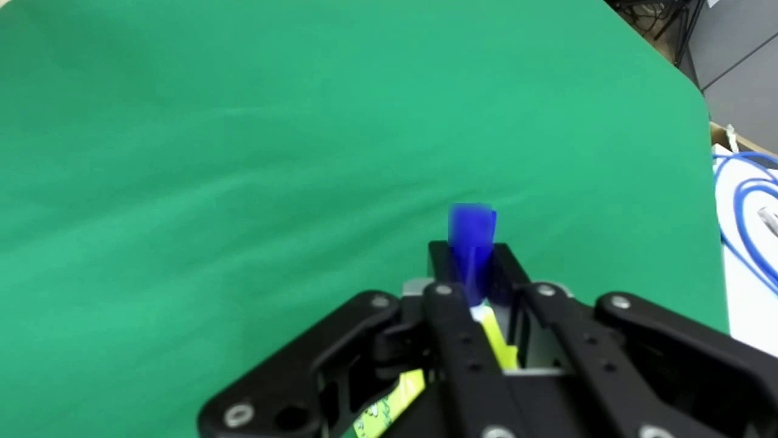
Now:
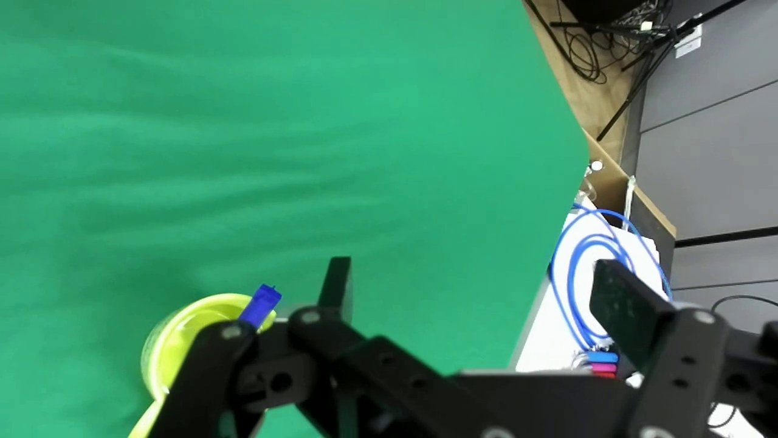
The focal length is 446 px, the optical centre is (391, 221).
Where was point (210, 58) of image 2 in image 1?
[312, 98]
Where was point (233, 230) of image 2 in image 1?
[390, 262]
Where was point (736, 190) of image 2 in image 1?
out of view
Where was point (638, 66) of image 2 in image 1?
[673, 29]
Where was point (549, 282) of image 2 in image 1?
[723, 243]
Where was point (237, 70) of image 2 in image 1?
[340, 103]
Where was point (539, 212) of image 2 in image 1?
[682, 167]
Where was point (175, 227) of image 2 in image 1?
[333, 272]
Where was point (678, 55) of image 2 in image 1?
[711, 4]
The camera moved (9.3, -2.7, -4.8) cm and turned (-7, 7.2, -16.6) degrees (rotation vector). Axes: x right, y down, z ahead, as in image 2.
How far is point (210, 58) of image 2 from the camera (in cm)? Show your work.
Match in image 1: (312, 98)
Lens distortion: small
With the camera's turn undone = (312, 98) rotated by (7, -7.2, 16.6) degrees = (298, 6)
Disparity in x = 298 - 210 = 88 px
Pixels from centre = 298 - 391 = -93 px
Depth = (focal length * move right - pixels from centre * move ahead) / disparity = (446 * 9.3 - (-93) * (-4.8)) / 88 = (4147.8 - 446.4) / 88 = 3701.4 / 88 = 42.1 cm
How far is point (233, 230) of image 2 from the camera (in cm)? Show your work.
Match in image 1: (390, 262)
Lens distortion: small
With the camera's turn undone = (390, 262) rotated by (7, -7.2, 16.6) degrees = (331, 198)
Disparity in x = 331 - 233 = 98 px
Pixels from centre = 331 - 391 = -60 px
Depth = (focal length * move right - pixels from centre * move ahead) / disparity = (446 * 9.3 - (-60) * (-4.8)) / 98 = (4147.8 - 288) / 98 = 3859.8 / 98 = 39.4 cm
